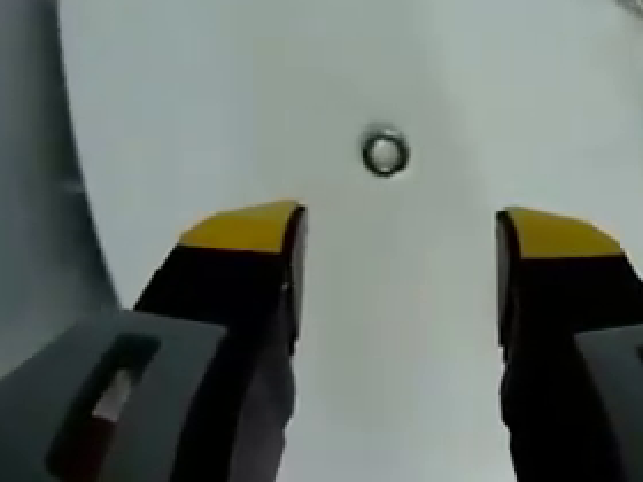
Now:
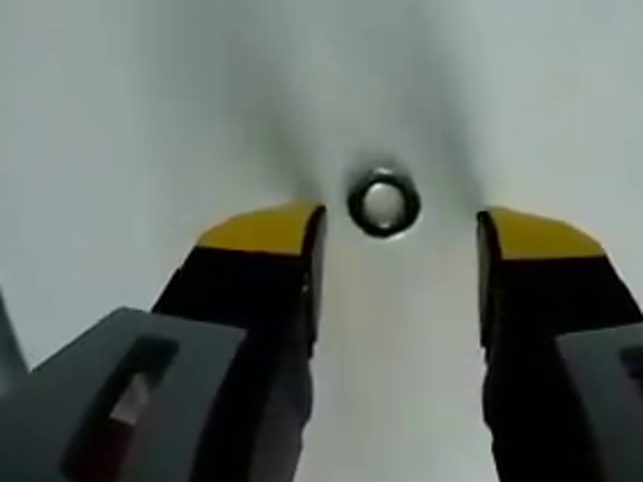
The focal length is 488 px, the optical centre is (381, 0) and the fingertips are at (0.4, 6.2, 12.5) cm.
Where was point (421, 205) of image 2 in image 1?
[410, 154]
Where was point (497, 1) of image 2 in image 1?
[461, 15]
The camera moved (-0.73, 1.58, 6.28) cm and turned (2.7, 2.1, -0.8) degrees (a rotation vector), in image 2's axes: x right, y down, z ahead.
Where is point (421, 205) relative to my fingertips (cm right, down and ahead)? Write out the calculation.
Same point in image 1: (410, 154)
Lens distortion: large, but it has little effect on this depth
Without the rotation = (410, 154) rotated by (-2.7, -2.1, 0.8) degrees = (390, 180)
Parallax in x = 390 - 421 = -31 px
Pixels from centre = 390 - 381 = 9 px
Depth = (focal length * move right - pixels from centre * move ahead) / parallax = (488 * (-0.73) - 9 * 6.28) / (-31) = (-356.24 - 56.52) / (-31) = -412.76 / (-31) = 13.3 cm
Right of the camera ~ 1.2 cm
Down from the camera ~ 6.0 cm
From the fingertips = (right, down, depth) - fingertips = (1.2, 6.0, 13.3) - (0.4, 6.2, 12.5) = (0.8, -0.2, 0.8) cm
Would the fingertips close on that exact spot? maybe
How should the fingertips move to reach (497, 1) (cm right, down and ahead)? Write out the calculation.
Same point in image 1: (461, 15)
Lens distortion: small
Without the rotation = (461, 15) rotated by (-2.7, -2.1, 0.8) degrees = (443, 39)
Parallax in x = 443 - 497 = -54 px
Pixels from centre = 443 - 381 = 62 px
Depth = (focal length * move right - pixels from centre * move ahead) / parallax = (488 * (-0.73) - 62 * 6.28) / (-54) = (-356.24 - 389.36) / (-54) = -745.6 / (-54) = 13.8 cm
Right of the camera = (x - centre x) * depth / focal length = (497 - 381) * 13.8 / 488 = 3.3 cm
Down from the camera = (y - centre y) * depth / focal length = (1 - 0) * 13.8 / 488 = 0.0 cm
From the fingertips = (right, down, depth) - fingertips = (3.3, 0.0, 13.8) - (0.4, 6.2, 12.5) = (2.9, -6.2, 1.3) cm
Would the fingertips close on that exact spot? no
